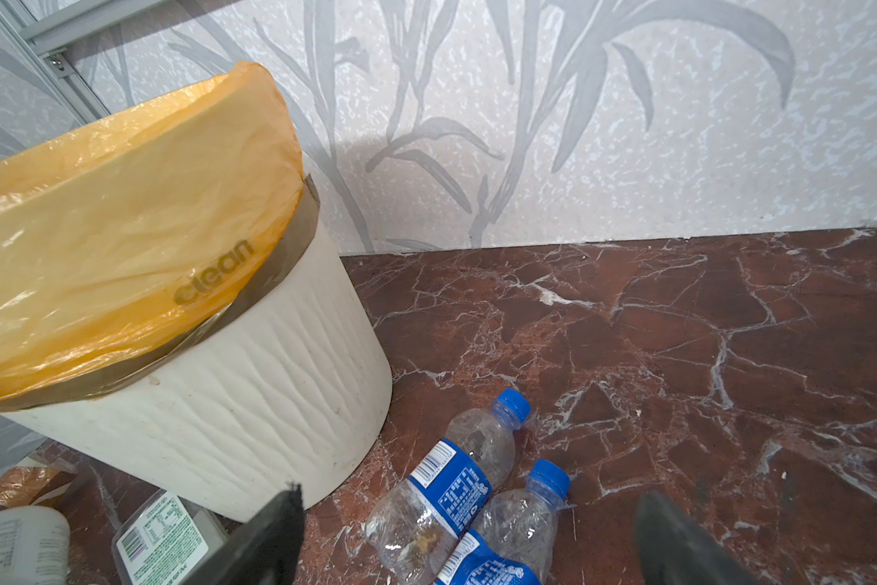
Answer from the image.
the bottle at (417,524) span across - 5.5 cm
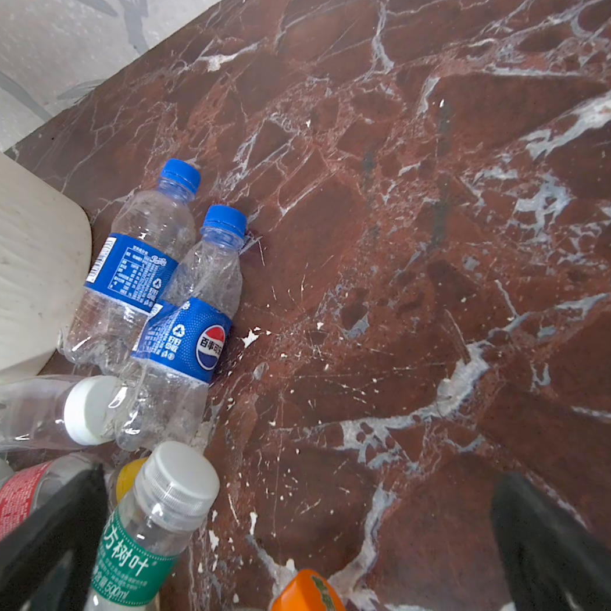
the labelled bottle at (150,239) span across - 5.0 cm
